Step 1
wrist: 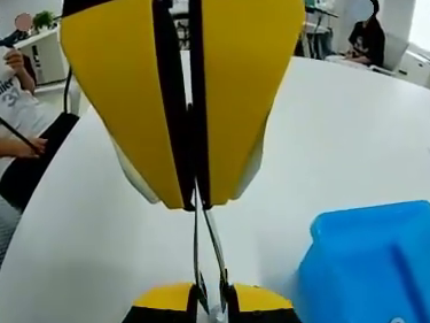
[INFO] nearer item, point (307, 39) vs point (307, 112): point (307, 112)
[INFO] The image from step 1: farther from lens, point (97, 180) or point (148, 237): point (97, 180)
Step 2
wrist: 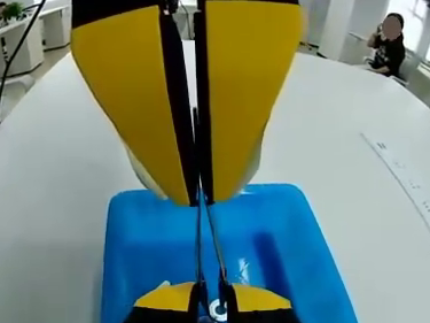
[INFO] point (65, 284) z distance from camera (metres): 0.132
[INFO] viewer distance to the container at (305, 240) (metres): 0.137
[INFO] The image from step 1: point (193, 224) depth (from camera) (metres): 0.186
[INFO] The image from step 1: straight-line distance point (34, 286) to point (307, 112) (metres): 0.399
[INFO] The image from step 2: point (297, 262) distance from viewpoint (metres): 0.142
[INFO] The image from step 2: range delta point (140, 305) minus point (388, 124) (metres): -0.316
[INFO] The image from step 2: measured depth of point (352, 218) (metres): 0.208
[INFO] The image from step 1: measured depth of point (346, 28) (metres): 3.192
